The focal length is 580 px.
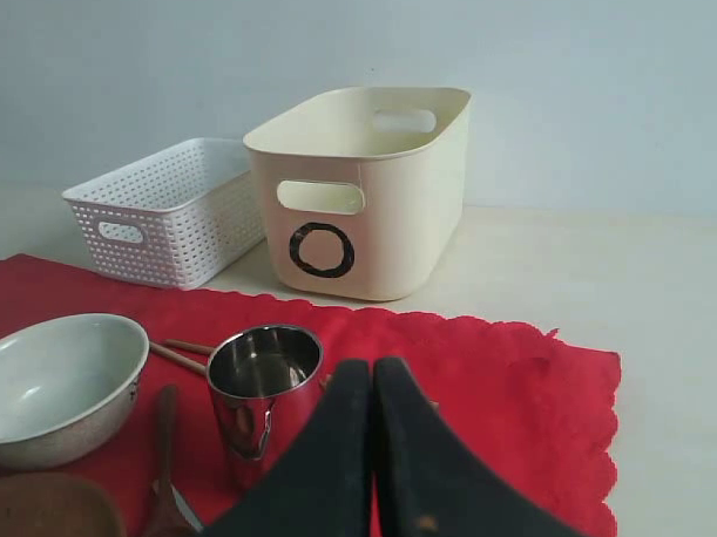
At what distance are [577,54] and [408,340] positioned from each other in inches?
14.15

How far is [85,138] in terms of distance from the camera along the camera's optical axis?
862 millimetres

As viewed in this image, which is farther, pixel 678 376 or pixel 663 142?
pixel 663 142

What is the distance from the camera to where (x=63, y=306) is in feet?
1.843

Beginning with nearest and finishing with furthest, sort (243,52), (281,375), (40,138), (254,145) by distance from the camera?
(281,375), (254,145), (243,52), (40,138)

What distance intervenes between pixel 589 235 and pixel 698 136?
14.8cm

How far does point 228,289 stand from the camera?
0.597 metres

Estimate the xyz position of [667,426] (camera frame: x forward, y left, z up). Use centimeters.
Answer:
(38.7, -20.2, -10.3)

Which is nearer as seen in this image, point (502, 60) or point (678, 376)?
point (678, 376)

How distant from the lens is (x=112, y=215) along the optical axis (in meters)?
0.560

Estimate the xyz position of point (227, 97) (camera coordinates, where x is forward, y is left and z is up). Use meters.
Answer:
(0.750, 0.172, 0.223)

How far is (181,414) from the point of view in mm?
411

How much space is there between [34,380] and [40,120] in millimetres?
586

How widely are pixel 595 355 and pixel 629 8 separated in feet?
1.166

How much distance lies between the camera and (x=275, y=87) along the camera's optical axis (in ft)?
2.363

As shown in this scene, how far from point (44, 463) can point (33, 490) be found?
1.8 cm

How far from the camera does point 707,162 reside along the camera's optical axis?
23.95 inches

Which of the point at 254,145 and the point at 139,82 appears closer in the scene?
the point at 254,145

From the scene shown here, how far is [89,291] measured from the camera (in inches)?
22.95

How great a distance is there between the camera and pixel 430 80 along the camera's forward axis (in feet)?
2.147

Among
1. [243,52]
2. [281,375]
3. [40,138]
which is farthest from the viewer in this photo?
[40,138]

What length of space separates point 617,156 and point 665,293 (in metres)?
0.187

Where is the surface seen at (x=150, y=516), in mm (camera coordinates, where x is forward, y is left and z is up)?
(338, 117, -140)
